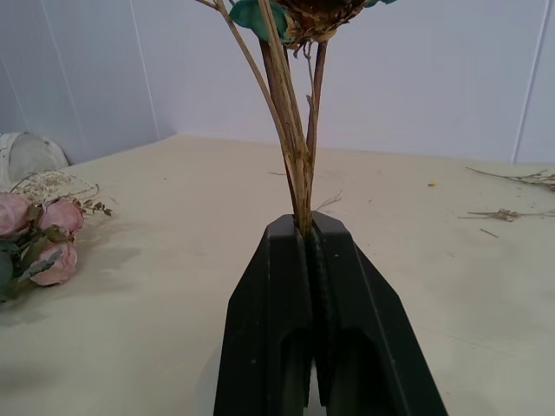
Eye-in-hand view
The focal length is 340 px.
How far is the spot at [303, 252] from me, looking through this camera?

7.5 cm

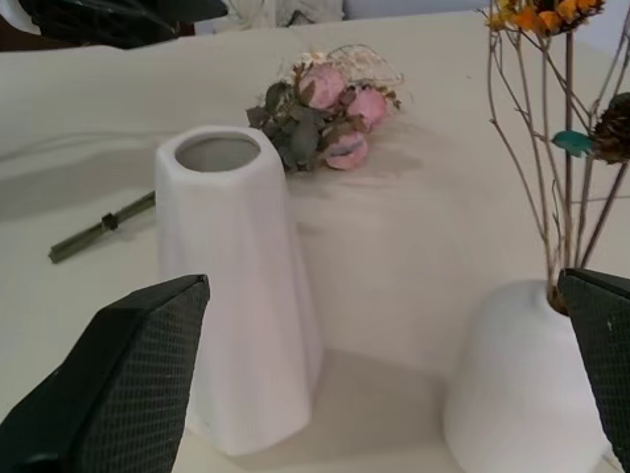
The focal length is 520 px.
How far is the spot at [593, 132] from me, looking through this camera?

19.6 cm

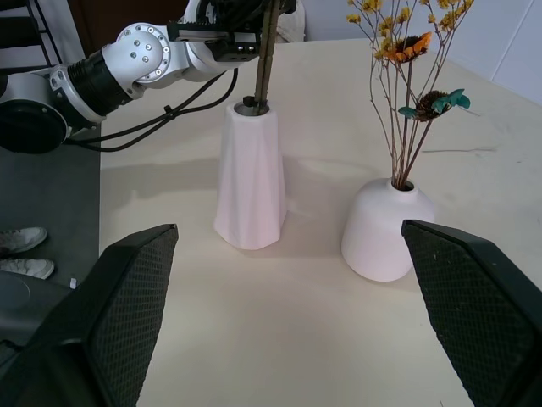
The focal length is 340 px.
How far is the spot at [263, 153] from me, looking through this camera?

29.4 cm

